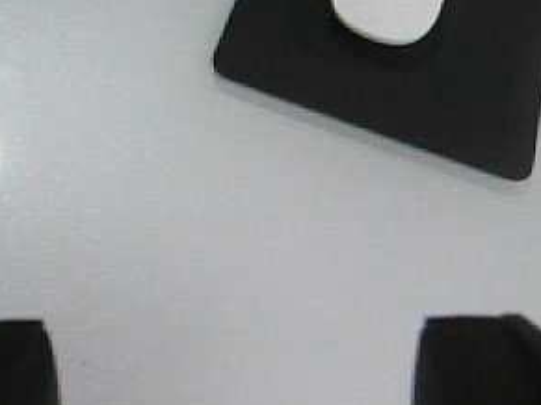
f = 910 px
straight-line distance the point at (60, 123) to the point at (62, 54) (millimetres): 39
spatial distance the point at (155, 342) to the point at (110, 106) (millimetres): 114
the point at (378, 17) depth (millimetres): 451
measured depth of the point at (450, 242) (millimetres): 422
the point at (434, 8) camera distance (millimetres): 457
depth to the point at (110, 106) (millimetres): 416
